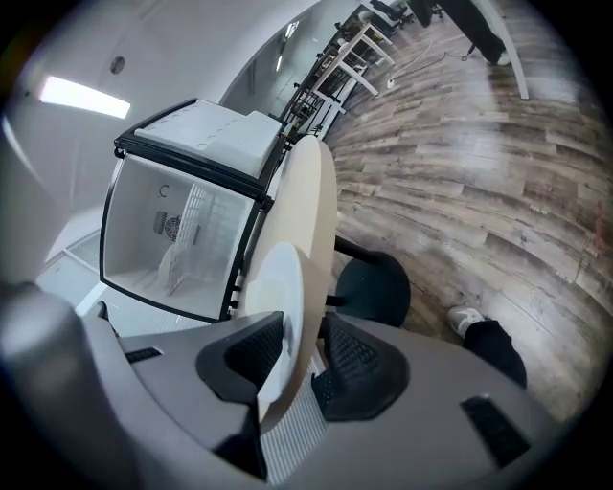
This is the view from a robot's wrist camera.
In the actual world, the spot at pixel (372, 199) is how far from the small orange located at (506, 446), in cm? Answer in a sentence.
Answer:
I can't see the small orange here.
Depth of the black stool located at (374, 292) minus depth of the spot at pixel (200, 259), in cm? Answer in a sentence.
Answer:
From the viewpoint, the black stool located at (374, 292) is farther than the spot at pixel (200, 259) by approximately 28.8 centimetres.
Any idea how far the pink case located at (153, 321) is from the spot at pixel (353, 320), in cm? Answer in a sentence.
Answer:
I can't see the pink case here.
